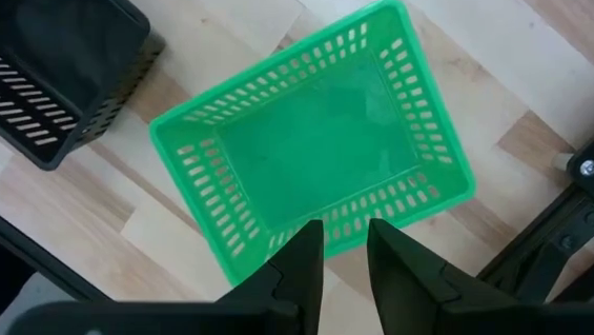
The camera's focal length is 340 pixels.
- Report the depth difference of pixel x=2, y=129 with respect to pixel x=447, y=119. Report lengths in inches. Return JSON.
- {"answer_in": 1.7}
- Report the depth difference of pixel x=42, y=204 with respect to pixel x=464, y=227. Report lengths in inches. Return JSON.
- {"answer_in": 1.7}
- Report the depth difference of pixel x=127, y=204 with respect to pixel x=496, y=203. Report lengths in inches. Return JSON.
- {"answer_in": 1.5}
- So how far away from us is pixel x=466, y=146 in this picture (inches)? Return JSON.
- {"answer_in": 9.2}
